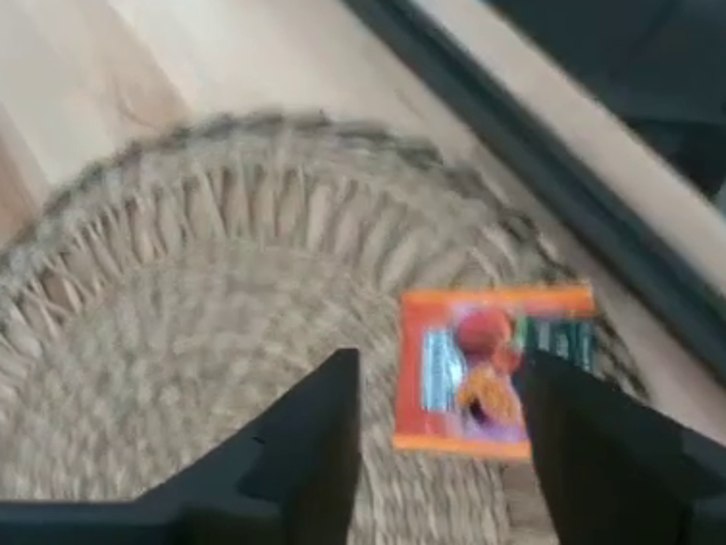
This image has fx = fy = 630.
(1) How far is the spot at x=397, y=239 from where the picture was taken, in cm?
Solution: 27
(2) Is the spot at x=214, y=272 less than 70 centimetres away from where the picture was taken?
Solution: Yes
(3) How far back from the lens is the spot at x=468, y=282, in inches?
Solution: 10
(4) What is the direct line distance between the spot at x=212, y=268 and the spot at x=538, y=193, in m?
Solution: 0.15
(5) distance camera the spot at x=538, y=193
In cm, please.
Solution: 25
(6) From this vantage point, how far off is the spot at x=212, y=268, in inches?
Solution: 12
